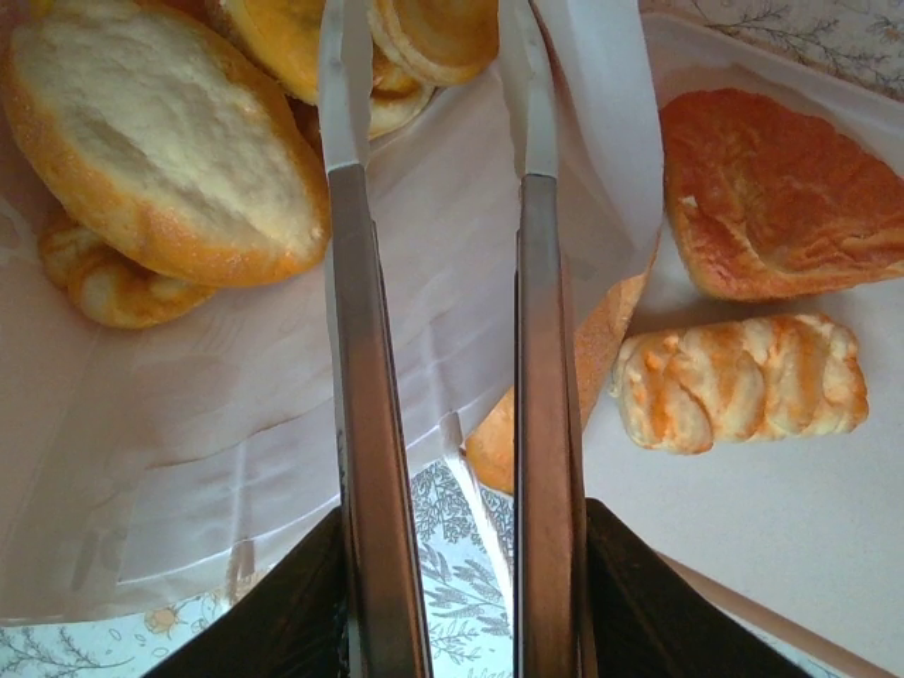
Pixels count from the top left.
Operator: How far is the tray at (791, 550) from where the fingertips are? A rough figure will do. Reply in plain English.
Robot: Around 265 mm to the tray at (791, 550).
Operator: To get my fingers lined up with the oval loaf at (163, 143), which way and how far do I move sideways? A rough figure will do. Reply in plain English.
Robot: I'd say 108 mm left.
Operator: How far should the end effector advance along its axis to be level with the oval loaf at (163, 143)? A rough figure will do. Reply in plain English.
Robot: Around 138 mm forward.
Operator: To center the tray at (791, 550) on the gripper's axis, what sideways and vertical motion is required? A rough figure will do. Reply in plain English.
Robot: Go 172 mm right and 151 mm down.
